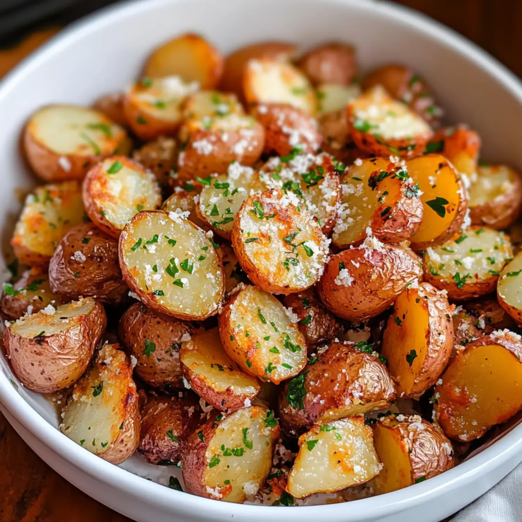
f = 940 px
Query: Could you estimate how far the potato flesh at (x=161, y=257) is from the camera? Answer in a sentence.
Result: It's about 14.1 inches away.
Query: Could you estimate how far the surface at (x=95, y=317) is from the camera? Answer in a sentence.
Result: It's about 14.4 inches away.
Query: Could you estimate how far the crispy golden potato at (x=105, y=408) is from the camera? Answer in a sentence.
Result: It's about 13.8 inches away.
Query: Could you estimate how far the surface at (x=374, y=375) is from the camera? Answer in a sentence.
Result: It's about 13.7 inches away.
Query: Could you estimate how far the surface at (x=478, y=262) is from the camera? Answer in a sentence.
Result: It's about 15.2 inches away.
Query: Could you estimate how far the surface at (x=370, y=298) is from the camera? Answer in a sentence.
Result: It's about 13.9 inches away.
